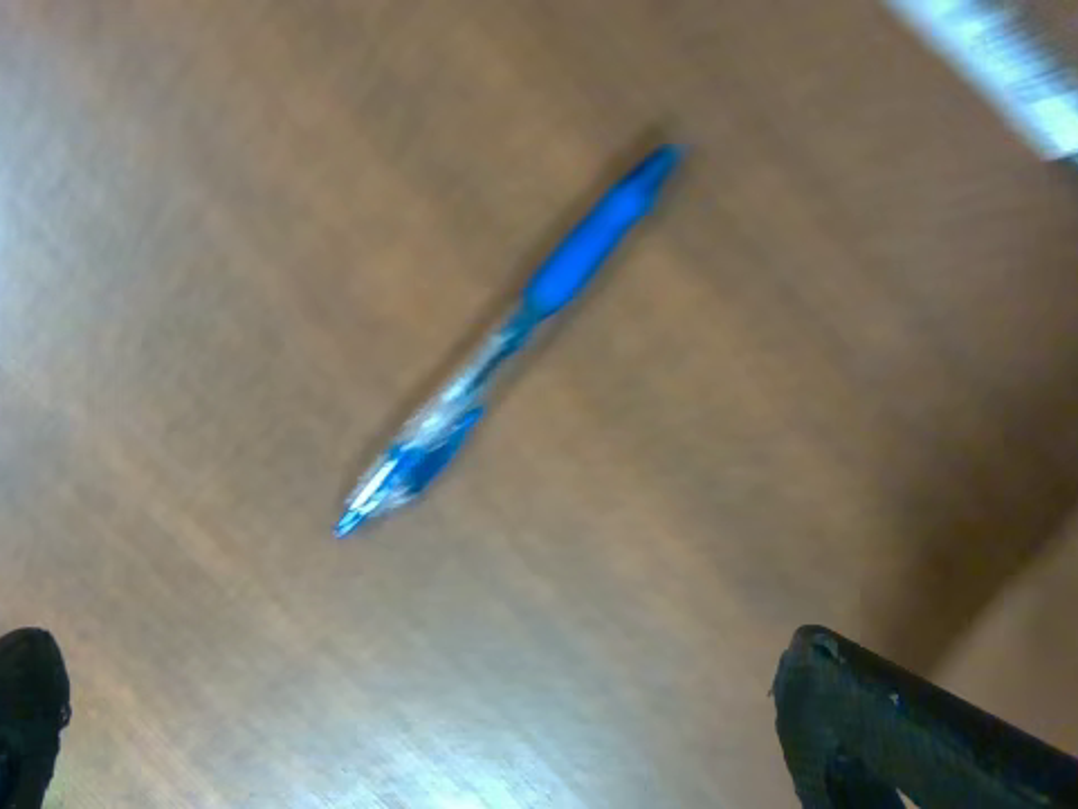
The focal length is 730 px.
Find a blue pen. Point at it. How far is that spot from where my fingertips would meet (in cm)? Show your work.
Where the fingertips would meet: pixel (423, 663), depth ≈ 9.5 cm
Blue pen: pixel (432, 437), depth ≈ 21.4 cm
Forward = object depth − fingertip depth = 21.4 − 9.5 = 11.9 cm
Right of the fingertips ≈ 0.1 cm
Down from the fingertips ≈ -2.5 cm
Total distance = √(forward² + right² + down²) = √(11.9² + 0.1² + (-2.5)²) = 12.2 cm
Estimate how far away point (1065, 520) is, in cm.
21.9
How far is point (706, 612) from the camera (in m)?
0.227
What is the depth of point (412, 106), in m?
0.206
